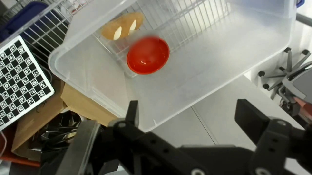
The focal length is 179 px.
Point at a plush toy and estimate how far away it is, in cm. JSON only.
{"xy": [123, 25], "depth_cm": 52.9}
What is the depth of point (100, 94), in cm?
44.8
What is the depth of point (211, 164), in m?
0.08
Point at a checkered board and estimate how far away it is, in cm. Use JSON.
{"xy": [22, 80], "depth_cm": 51.4}
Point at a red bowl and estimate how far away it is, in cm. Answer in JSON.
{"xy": [148, 55], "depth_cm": 68.2}
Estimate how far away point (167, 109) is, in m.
0.58
